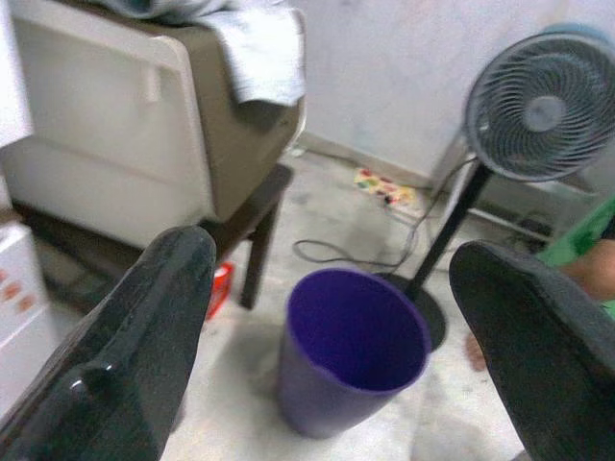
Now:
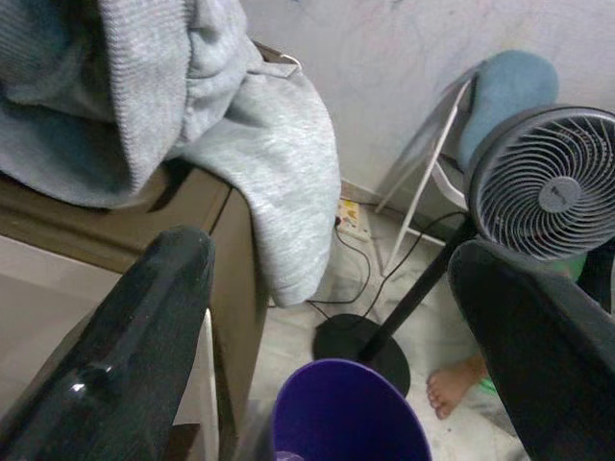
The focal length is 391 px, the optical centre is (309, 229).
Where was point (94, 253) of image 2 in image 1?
[140, 26]
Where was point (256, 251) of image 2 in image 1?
[227, 66]
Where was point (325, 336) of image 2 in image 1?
hidden
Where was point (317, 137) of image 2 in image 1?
[279, 25]
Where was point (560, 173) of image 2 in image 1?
[544, 96]
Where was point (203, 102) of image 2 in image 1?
out of view
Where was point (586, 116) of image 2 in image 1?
[560, 41]
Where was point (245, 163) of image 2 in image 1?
[222, 21]
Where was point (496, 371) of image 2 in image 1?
on the gripper
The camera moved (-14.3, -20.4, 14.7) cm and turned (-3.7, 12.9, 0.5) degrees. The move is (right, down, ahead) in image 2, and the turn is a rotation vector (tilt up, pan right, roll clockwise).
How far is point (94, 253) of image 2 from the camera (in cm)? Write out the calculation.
In image 1: (140, 26)
Lens distortion: small
Without the rotation = (140, 26) rotated by (3.7, -12.9, -0.5) degrees = (10, -37)
Shift in y = -37 − 253 = -290 px
Pixels from centre = -37 − 229 = -266 px
Depth = (focal length × move down − pixels from centre × move ahead) ÷ shift = (391 × (-20.4) − (-266) × 14.7) ÷ (-290) = (-7976.4 − (-3910.2)) ÷ (-290) = -4066.2 ÷ (-290) = 14.0 cm
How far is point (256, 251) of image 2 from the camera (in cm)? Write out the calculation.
In image 1: (227, 66)
Lens distortion: small
Without the rotation = (227, 66) rotated by (3.7, -12.9, -0.5) degrees = (123, 22)
Shift in y = 22 − 251 = -229 px
Pixels from centre = 22 − 229 = -207 px
Depth = (focal length × move down − pixels from centre × move ahead) ÷ shift = (391 × (-20.4) − (-207) × 14.7) ÷ (-229) = (-7976.4 − (-3042.9)) ÷ (-229) = -4933.5 ÷ (-229) = 21.5 cm
